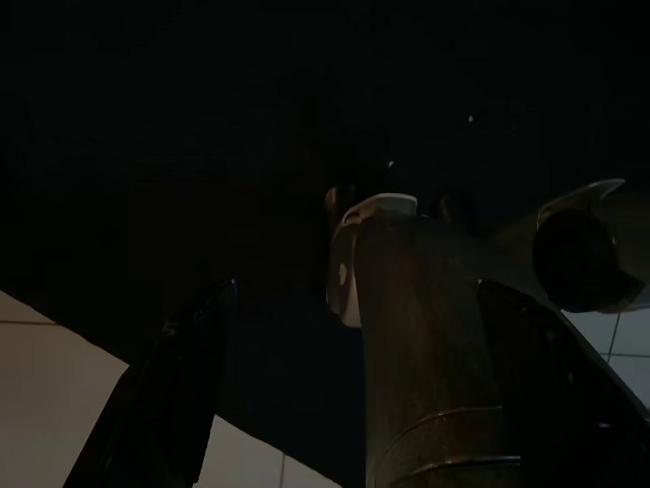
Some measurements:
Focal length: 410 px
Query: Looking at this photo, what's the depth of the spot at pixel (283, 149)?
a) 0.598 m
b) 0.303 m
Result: a
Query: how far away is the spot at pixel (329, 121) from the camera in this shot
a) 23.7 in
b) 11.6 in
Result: a
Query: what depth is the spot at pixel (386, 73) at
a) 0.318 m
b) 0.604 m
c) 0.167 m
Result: b
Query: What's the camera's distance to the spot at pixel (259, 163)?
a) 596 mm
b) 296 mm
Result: a
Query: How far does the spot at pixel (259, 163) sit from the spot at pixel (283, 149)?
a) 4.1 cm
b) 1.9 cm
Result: a
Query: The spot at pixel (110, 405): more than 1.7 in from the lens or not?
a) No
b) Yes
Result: b
